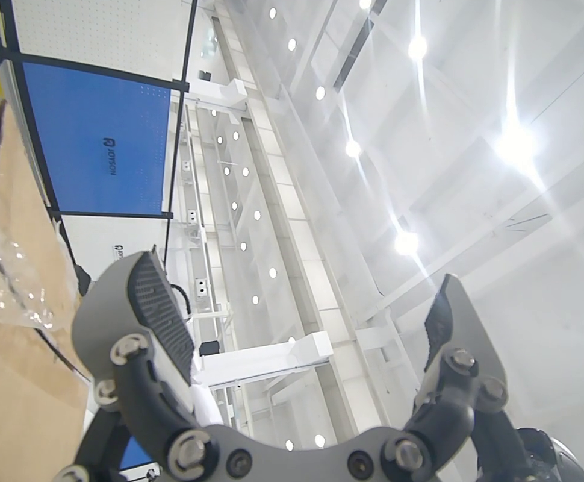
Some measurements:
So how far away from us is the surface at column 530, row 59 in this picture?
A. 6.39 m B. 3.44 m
B
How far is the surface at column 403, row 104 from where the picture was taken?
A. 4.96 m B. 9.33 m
A
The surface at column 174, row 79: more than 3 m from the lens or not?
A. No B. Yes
A
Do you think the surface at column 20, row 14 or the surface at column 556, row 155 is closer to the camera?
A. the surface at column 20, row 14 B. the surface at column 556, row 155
A
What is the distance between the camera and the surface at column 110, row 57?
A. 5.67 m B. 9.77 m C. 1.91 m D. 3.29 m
C
